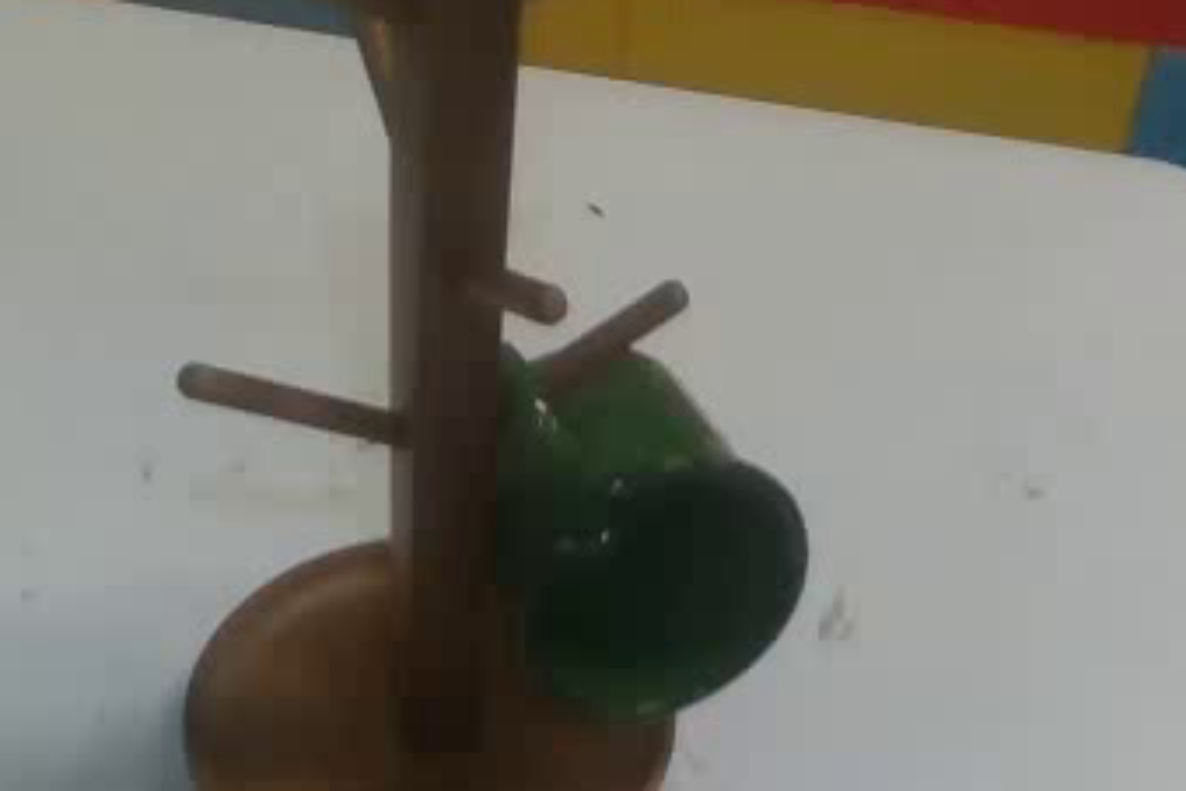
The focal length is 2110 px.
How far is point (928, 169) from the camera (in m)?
0.92
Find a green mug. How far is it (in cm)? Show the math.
Position in the image: (645, 547)
Endpoints: (647, 716), (656, 363)
Apparent size = sqrt((656 - 647)**2 + (716 - 363)**2) = 353 px
Real size ~ 10.3 cm
Depth = focal length * real size / apparent size = 2110 * 10.3 / 353 = 61.6 cm
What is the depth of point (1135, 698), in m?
0.72
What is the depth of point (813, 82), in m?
1.22
